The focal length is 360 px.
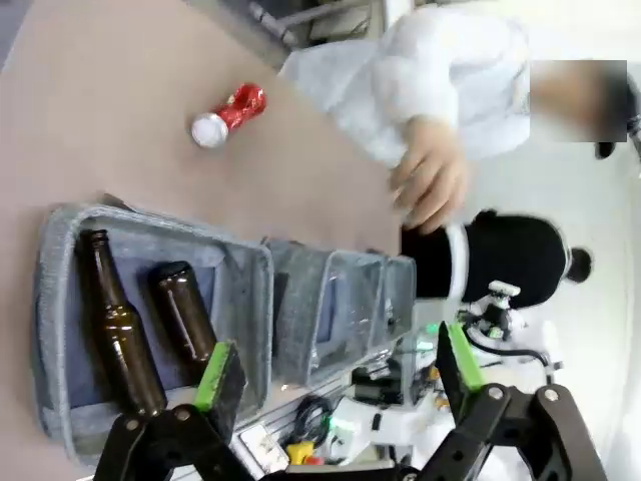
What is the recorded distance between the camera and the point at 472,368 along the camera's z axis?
11.0 centimetres

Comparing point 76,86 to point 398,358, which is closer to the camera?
point 76,86

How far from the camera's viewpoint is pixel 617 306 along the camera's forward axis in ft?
8.859

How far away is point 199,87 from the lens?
0.441m

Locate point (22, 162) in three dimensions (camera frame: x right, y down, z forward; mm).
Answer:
(-268, -75, 243)

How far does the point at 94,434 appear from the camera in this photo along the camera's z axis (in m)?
0.283

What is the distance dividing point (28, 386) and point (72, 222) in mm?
168

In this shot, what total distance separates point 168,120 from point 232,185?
13.9 centimetres

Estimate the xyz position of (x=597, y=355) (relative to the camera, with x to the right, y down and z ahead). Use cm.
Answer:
(272.6, 107.5, 272.8)

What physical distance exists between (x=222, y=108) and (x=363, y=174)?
0.542 m

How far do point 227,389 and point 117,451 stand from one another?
0.159ft

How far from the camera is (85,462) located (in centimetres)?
21.7

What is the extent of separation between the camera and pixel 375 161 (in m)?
1.032

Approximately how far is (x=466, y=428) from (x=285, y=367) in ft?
1.528

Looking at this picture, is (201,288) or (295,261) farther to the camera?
(295,261)

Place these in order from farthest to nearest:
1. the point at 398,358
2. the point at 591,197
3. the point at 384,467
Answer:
the point at 591,197 → the point at 398,358 → the point at 384,467

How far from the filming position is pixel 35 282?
0.828ft

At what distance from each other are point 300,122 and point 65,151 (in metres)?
0.461

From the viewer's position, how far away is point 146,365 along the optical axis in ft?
1.042

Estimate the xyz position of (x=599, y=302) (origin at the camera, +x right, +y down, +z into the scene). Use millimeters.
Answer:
(2761, 555, 2824)

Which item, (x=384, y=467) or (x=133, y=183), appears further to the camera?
(x=133, y=183)

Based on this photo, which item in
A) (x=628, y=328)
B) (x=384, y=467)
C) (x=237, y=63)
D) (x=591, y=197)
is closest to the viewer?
(x=384, y=467)

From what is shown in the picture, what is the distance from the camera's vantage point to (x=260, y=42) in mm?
1870
